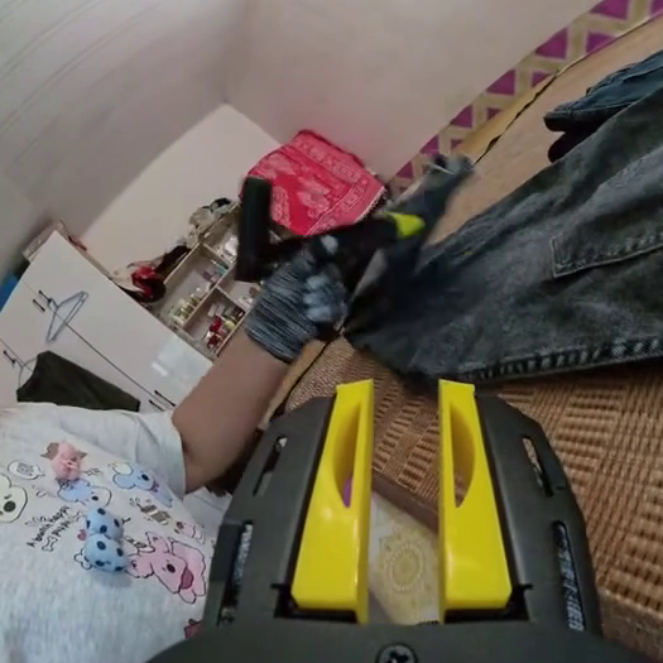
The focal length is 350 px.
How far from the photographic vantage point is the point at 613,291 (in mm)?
183

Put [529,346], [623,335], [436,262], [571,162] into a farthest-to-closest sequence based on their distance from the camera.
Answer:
[436,262]
[571,162]
[529,346]
[623,335]

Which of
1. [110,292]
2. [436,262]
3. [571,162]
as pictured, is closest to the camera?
[571,162]

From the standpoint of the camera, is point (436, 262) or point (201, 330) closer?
point (436, 262)

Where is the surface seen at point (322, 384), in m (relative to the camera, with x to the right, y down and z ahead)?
(-0.019, 0.103, 0.699)

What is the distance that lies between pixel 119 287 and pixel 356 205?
2081mm

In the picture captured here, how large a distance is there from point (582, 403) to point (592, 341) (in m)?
0.040

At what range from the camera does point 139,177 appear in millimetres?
3277

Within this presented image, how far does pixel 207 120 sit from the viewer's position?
3481 mm

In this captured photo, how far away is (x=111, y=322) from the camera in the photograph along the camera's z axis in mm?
2501

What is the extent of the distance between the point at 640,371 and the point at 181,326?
10.668 ft

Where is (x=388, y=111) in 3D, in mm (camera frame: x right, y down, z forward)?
(363, -1718, 2513)

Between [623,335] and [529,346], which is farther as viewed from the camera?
[529,346]

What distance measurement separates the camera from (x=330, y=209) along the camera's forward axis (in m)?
3.141

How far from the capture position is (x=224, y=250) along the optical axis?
3.317m

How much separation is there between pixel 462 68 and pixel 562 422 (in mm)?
2474

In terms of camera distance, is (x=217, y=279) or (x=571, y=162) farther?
(x=217, y=279)

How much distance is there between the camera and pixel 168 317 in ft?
10.154

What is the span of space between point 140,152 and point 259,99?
4.061 ft

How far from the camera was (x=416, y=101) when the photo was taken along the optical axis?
2.281m

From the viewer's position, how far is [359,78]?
2411mm

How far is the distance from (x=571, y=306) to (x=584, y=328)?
1.20 inches

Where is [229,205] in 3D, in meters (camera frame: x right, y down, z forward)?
(-0.975, -1.176, 3.248)
